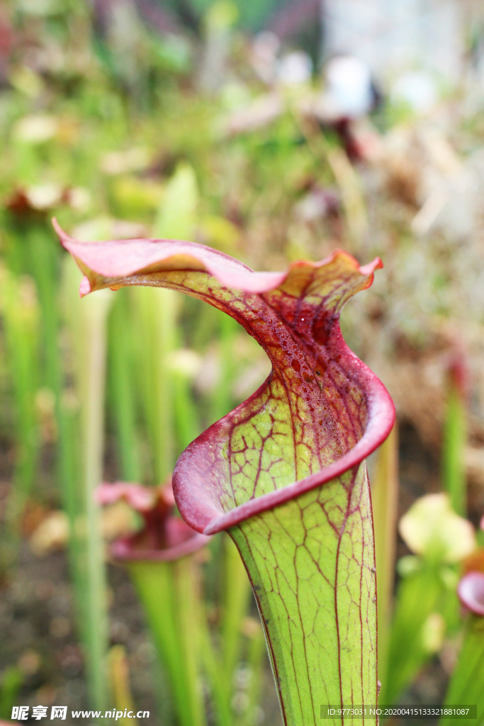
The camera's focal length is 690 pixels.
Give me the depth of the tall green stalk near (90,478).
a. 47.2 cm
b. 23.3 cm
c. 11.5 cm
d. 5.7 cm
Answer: a.
